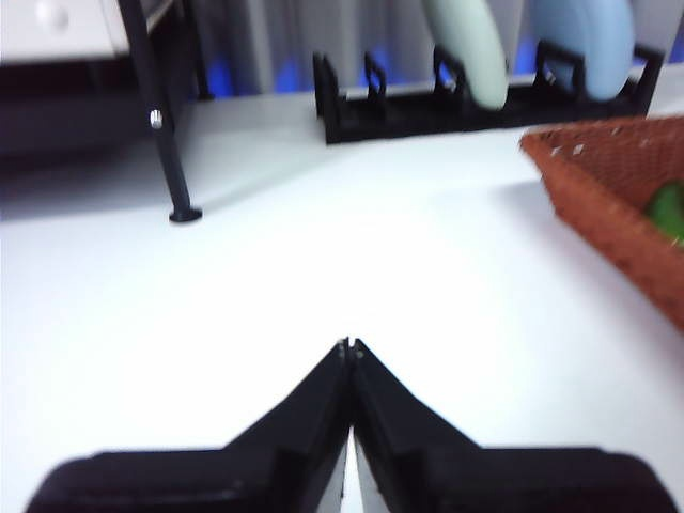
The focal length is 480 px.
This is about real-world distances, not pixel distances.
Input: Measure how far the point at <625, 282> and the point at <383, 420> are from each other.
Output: 0.314 meters
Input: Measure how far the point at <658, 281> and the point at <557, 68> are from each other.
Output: 0.434 meters
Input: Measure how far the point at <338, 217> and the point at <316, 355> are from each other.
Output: 0.164 meters
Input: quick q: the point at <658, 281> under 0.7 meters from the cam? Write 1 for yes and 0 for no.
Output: 1
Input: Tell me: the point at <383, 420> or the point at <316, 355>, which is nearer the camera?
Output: the point at <383, 420>
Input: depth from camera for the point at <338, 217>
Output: 0.426 meters
